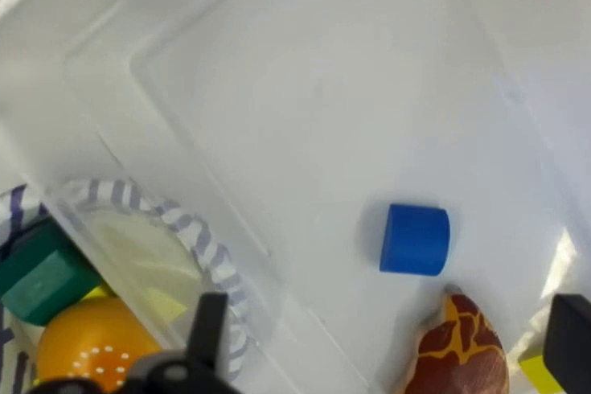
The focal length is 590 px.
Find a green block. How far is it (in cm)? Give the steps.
Location: (50, 274)
Edge pixels: (3, 305), (76, 247)
Size in the image = sqrt((76 - 3)**2 + (305 - 247)**2) = 93 px
True size ~ 4.3 cm
Depth = focal length * true size / size in the image = 590 * 4.3 / 93 = 27.3 cm
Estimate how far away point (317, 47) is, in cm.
27.8
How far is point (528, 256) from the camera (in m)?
0.319
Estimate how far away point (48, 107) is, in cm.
28.4
